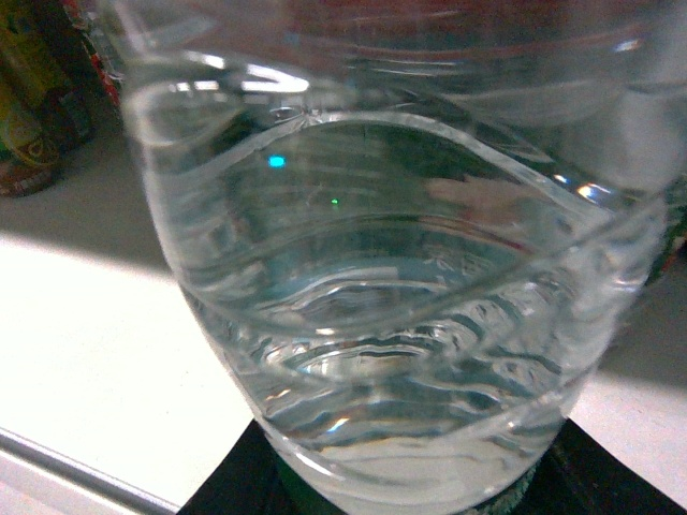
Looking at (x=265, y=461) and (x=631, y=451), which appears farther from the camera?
(x=631, y=451)

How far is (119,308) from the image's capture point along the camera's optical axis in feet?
0.842

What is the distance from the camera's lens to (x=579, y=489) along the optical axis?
0.062m

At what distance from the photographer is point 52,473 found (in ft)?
0.644

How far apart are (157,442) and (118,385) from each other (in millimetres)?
43

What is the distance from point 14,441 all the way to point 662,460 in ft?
0.949

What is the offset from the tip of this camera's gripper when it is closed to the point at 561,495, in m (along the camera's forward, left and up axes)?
(-0.039, -0.022, -0.011)

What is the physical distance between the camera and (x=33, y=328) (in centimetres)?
25.2

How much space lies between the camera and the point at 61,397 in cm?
21.6

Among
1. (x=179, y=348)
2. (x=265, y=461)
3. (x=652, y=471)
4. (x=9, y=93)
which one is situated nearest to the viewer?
(x=265, y=461)

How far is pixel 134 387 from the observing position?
21.7cm

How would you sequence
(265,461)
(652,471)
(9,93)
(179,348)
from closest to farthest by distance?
(265,461) → (652,471) → (179,348) → (9,93)

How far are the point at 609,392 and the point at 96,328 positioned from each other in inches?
10.65

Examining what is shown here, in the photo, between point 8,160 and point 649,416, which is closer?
point 649,416

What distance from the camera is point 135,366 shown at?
226mm

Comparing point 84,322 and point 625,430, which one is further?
point 84,322

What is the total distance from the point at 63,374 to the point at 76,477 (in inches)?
2.27

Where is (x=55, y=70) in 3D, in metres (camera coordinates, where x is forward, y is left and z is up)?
(0.366, 0.255, 0.170)

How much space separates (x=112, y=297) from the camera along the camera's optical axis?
0.866 feet

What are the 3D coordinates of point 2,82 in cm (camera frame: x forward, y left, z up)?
(31.1, 25.5, 13.6)

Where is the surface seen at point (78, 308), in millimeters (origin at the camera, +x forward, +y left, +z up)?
(260, 167, -25)

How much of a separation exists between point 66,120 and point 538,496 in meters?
0.451

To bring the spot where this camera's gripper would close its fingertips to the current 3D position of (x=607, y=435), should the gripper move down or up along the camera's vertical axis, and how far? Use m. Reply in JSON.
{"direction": "down", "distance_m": 0.047}

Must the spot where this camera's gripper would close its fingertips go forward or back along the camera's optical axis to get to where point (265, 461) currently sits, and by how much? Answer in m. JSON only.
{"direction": "back", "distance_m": 0.033}

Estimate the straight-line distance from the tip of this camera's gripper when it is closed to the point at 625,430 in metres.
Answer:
0.138

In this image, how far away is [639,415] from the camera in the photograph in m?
0.182
